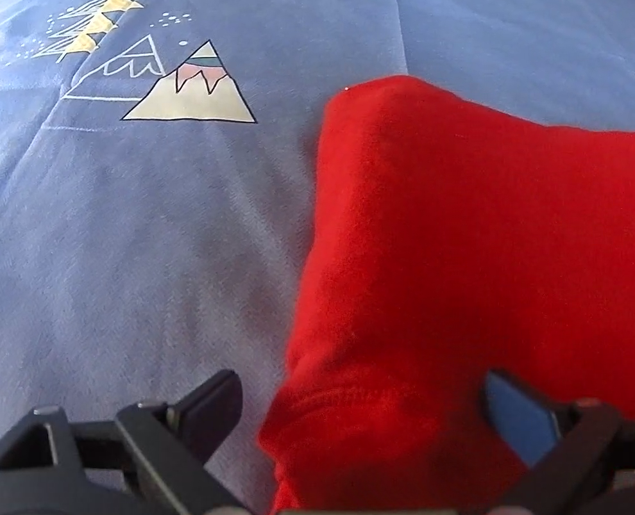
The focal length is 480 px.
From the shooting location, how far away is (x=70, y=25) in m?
0.375

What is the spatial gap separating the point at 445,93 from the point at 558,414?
0.212 metres

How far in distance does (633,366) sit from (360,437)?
0.113 meters

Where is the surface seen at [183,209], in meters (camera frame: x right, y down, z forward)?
(-0.073, -0.026, 0.252)

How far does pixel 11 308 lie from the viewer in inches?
8.11

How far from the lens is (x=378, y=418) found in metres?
0.135

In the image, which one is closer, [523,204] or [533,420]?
[533,420]

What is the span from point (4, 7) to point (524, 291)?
58.7 centimetres

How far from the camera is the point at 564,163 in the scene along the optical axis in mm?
222

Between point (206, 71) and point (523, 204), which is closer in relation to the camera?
point (523, 204)

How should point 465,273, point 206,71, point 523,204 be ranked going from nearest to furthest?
point 465,273
point 523,204
point 206,71

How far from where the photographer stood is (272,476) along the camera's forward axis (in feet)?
0.565

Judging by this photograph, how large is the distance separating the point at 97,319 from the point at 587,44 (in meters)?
0.525

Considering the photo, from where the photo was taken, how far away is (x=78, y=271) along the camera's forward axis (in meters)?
0.223

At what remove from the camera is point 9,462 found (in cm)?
7.5

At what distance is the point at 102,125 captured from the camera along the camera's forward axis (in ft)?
0.957

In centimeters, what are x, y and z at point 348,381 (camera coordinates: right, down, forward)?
(0.9, 3.9, 14.6)

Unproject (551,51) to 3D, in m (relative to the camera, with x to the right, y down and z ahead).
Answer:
(0.226, -0.208, 0.401)

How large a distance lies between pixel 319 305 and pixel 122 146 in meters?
0.190

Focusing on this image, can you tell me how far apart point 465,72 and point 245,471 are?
33.1 centimetres

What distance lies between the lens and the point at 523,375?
0.493ft

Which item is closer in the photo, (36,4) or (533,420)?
(533,420)

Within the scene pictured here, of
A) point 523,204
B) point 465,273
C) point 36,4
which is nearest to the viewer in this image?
point 465,273
